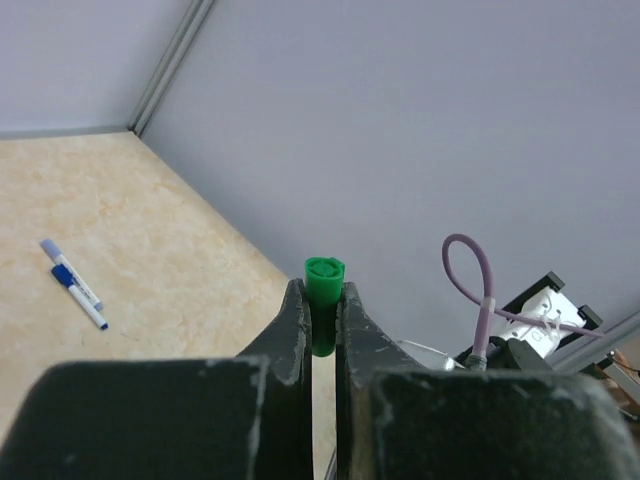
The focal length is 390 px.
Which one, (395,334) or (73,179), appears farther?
(395,334)

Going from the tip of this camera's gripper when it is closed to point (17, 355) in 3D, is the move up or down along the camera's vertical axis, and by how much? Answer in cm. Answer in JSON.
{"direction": "down", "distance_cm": 10.3}

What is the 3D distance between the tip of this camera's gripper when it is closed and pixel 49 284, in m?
0.488

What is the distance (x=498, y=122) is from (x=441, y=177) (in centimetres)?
13.6

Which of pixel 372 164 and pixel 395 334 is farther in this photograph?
pixel 395 334

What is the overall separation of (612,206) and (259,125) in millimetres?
684

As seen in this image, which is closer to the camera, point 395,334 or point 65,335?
point 65,335

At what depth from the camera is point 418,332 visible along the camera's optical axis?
862 millimetres

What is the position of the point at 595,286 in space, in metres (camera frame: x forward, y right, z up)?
(0.733, 0.513, -0.087)

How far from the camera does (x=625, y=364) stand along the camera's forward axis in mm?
862

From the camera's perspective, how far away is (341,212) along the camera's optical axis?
0.827m

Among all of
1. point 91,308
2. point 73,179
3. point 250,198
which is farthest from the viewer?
point 250,198

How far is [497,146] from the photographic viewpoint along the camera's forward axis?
70.5cm

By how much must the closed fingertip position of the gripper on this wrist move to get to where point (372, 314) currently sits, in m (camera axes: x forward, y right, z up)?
(0.731, 0.106, -0.147)

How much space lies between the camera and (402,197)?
0.782 meters

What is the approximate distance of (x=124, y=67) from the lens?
0.748 m

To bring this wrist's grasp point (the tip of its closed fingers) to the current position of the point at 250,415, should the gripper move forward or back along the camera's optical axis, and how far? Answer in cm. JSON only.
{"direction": "back", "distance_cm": 11.6}

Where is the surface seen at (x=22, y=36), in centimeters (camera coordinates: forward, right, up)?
(55.0, -43.0, 29.0)

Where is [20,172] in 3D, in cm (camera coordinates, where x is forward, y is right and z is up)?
(58.0, -45.7, 10.2)

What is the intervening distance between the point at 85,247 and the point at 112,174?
203mm

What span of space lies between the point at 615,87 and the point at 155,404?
81.4 cm

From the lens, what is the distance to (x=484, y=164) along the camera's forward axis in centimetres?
72.0

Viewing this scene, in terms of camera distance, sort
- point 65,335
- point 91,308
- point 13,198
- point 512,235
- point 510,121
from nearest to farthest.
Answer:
point 65,335
point 91,308
point 13,198
point 510,121
point 512,235

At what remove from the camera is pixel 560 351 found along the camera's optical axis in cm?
79.5

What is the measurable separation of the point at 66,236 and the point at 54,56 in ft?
0.975

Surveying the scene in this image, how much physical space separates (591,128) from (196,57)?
0.762 meters

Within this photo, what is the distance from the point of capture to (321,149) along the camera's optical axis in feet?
2.618
